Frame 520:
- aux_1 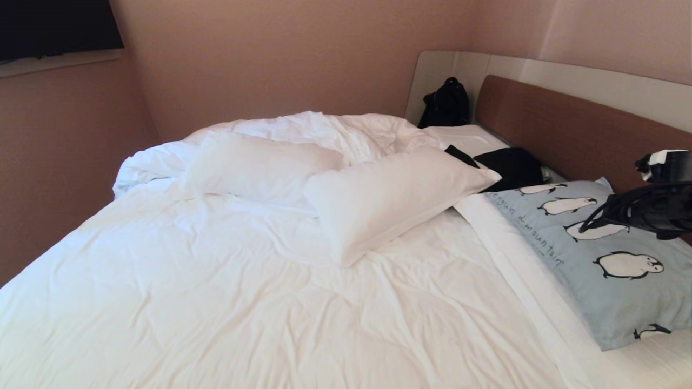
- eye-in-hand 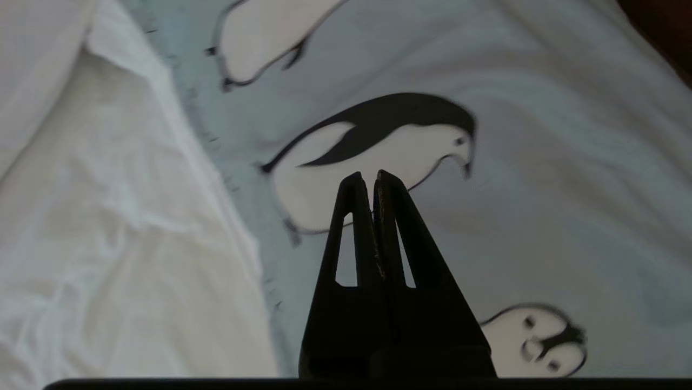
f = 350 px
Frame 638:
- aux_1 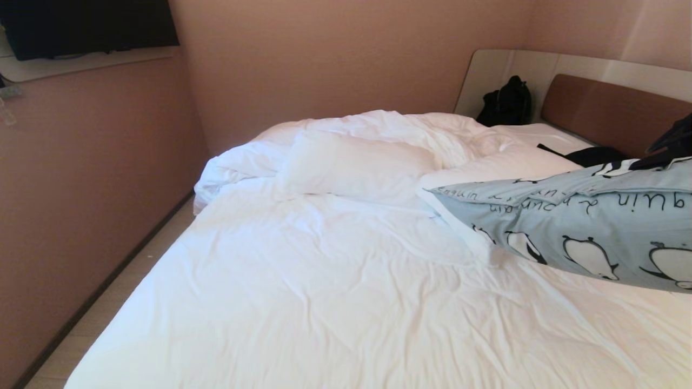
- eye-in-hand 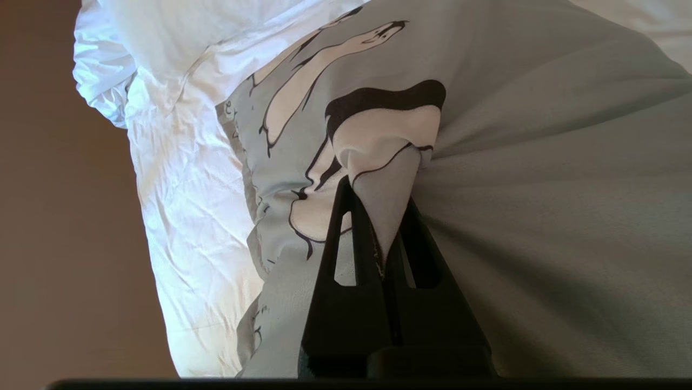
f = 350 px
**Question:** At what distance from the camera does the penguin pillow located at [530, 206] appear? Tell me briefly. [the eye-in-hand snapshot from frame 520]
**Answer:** The depth is 173 millimeters.

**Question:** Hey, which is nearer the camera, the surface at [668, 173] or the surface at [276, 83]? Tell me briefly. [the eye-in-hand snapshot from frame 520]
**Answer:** The surface at [668, 173] is in front.

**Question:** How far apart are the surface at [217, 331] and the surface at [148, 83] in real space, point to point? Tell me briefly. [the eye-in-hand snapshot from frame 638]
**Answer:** Around 762 millimeters.

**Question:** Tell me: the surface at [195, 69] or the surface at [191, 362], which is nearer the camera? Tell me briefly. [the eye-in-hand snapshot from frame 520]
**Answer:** Looks like the surface at [195, 69].

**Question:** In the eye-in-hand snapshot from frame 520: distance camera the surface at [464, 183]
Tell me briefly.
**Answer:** That's 180 millimeters.

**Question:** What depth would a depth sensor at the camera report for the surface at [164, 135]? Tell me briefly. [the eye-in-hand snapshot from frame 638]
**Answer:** Roughly 1070 millimeters from the viewpoint.

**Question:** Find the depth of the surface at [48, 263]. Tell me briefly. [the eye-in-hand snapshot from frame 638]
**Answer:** Roughly 1570 millimeters from the viewpoint.

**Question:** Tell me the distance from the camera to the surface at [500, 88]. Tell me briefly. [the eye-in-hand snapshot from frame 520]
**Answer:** The depth is 181 millimeters.

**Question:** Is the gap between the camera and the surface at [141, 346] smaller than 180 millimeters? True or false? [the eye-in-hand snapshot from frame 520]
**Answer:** False.

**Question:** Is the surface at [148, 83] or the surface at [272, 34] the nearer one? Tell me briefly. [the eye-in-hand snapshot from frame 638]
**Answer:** Closer: the surface at [272, 34]

